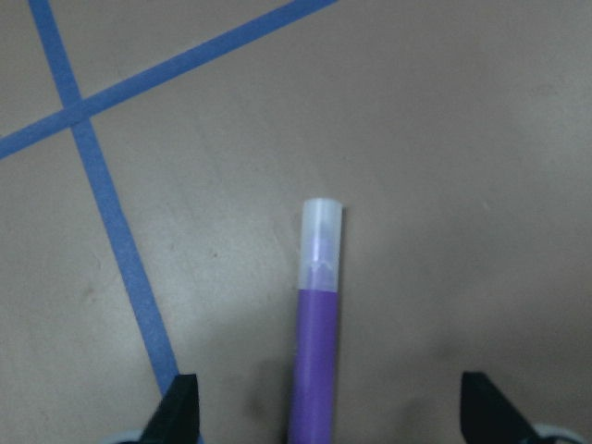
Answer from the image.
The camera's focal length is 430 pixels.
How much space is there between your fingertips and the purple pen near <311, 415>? ~15 millimeters.
